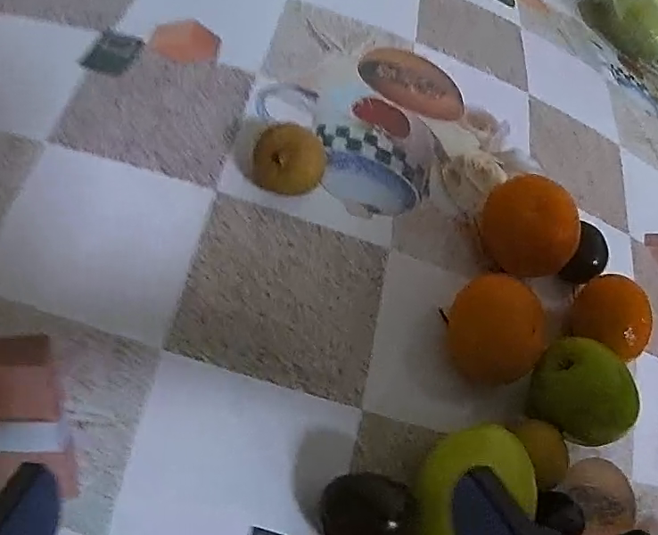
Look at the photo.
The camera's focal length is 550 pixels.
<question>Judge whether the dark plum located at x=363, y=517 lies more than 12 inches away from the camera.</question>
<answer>No</answer>
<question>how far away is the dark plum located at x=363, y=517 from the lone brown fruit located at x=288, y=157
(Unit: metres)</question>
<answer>About 0.11 metres</answer>
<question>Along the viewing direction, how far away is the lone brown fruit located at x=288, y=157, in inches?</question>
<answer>About 7 inches</answer>
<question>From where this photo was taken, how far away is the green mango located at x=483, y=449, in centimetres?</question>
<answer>About 15 centimetres</answer>
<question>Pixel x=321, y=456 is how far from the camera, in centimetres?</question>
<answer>About 16 centimetres</answer>
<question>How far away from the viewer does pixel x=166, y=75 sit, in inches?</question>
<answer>About 8 inches</answer>
